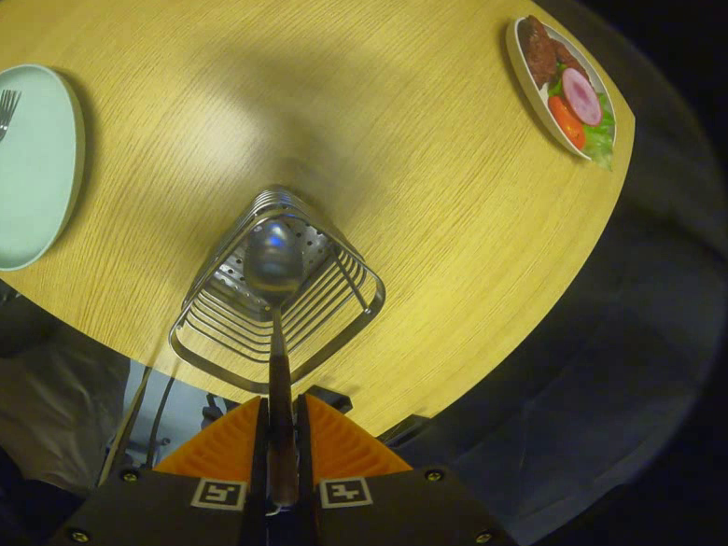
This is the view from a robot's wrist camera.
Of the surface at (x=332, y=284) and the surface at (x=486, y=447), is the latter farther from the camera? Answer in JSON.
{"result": true}
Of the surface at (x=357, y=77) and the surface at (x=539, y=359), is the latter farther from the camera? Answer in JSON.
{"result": true}
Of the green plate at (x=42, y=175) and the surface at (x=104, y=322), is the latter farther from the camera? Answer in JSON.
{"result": true}
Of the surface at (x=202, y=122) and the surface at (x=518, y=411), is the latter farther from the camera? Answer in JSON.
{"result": true}
